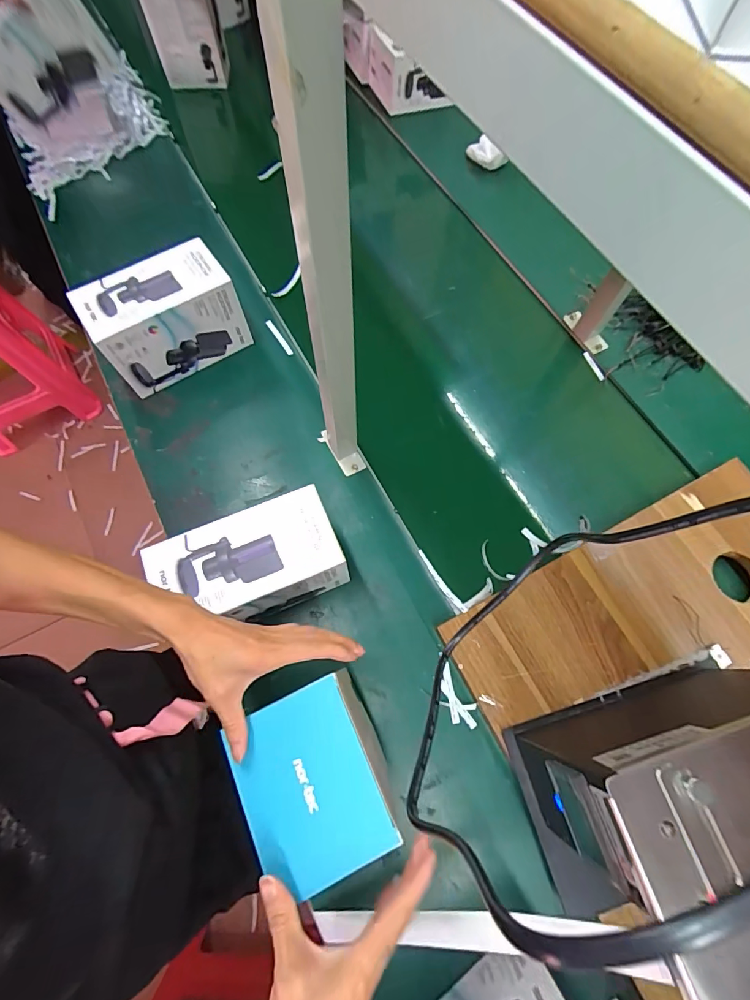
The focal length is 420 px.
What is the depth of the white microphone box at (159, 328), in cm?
74.2
